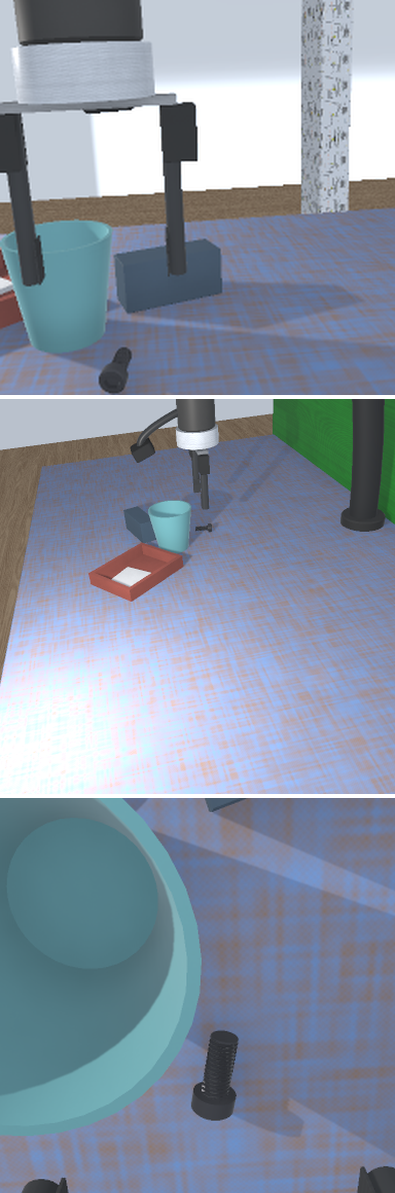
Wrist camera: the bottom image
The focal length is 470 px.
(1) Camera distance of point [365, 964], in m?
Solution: Roughly 0.19 m
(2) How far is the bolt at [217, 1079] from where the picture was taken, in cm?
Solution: Roughly 19 cm
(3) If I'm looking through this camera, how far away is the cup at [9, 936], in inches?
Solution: Roughly 7 in
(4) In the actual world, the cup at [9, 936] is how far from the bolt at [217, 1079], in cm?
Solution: Roughly 10 cm
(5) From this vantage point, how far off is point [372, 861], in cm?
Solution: Roughly 17 cm
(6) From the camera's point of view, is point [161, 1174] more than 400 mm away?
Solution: No
